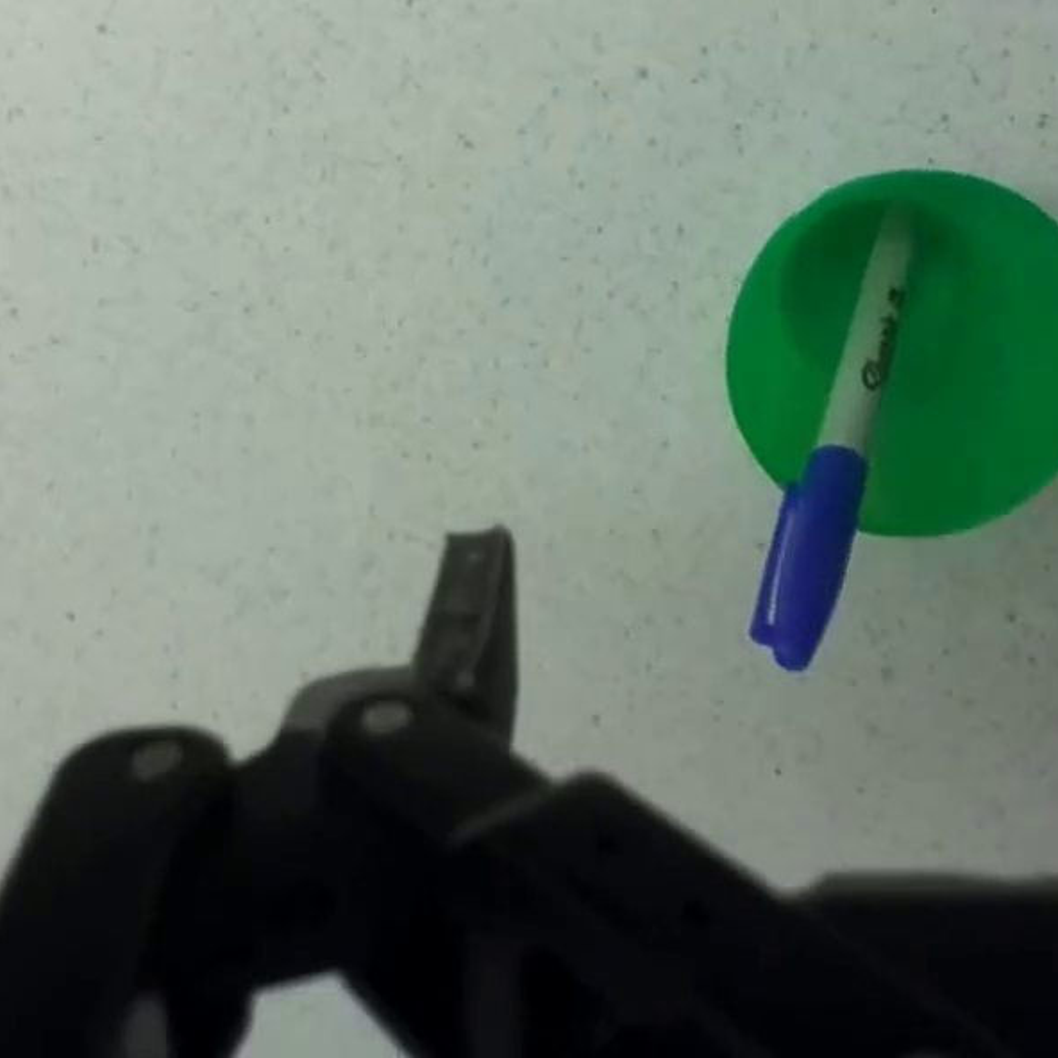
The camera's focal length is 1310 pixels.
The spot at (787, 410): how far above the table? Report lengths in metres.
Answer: 0.067 meters
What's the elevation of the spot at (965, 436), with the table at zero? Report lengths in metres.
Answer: 0.054 meters
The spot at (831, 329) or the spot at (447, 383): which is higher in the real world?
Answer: the spot at (831, 329)
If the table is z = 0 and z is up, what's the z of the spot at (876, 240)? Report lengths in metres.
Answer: 0.025 meters
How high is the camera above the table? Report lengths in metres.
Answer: 0.345 meters
